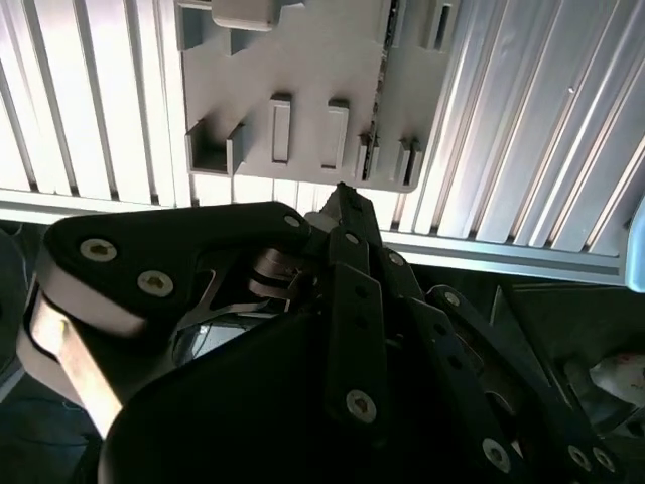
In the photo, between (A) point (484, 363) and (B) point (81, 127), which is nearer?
(A) point (484, 363)

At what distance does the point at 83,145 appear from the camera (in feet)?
1.202

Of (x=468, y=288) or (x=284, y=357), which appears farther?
(x=468, y=288)

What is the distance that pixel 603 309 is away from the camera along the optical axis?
130.1cm

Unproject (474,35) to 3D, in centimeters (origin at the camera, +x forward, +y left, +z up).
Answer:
(30.4, -11.7, 15.6)

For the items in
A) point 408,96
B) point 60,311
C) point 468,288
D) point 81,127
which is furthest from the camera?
point 468,288

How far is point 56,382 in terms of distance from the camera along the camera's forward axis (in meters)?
0.085

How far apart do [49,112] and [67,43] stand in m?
0.065

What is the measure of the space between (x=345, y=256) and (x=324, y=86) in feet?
0.812

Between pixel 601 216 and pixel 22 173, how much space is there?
0.563 meters

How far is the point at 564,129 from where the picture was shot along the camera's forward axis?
0.339 m

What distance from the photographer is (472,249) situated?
41.0 cm

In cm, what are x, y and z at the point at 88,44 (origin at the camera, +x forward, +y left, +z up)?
(32.0, 18.9, 15.7)

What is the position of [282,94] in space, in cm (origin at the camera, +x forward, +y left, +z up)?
(32.9, 3.2, 11.9)

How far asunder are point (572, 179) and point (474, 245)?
0.106 meters

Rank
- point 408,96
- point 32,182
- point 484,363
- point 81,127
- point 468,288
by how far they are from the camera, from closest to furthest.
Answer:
point 484,363 < point 408,96 < point 81,127 < point 32,182 < point 468,288

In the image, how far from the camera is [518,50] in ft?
1.011

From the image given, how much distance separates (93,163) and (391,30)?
29.3 cm

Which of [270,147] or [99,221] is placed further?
[270,147]

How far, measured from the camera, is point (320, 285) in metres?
0.104

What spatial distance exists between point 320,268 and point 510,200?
32.4 centimetres

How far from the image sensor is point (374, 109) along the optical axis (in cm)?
33.1

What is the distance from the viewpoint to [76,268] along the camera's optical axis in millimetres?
70
